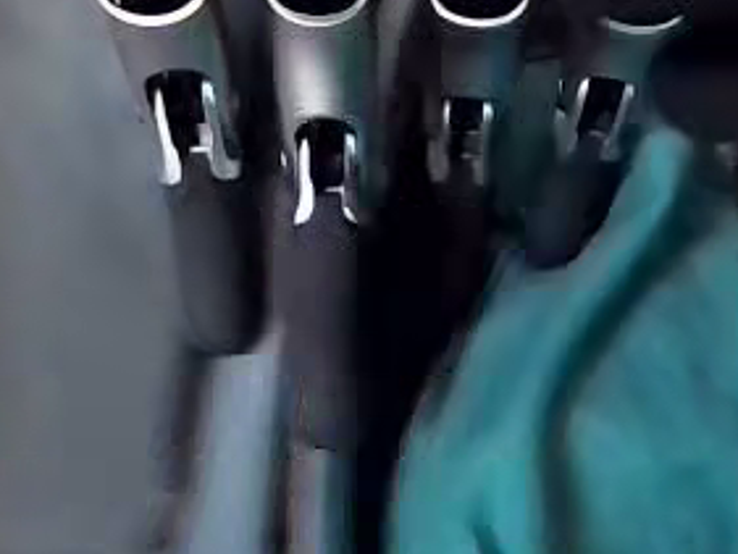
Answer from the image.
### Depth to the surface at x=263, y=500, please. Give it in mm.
101 mm

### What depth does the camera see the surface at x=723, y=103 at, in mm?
79 mm

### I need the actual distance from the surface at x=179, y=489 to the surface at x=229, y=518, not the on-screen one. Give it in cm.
3.8 cm

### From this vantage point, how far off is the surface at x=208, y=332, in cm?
11.0 cm

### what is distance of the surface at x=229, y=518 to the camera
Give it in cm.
10.3 cm

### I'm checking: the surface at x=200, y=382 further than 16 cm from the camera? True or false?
false

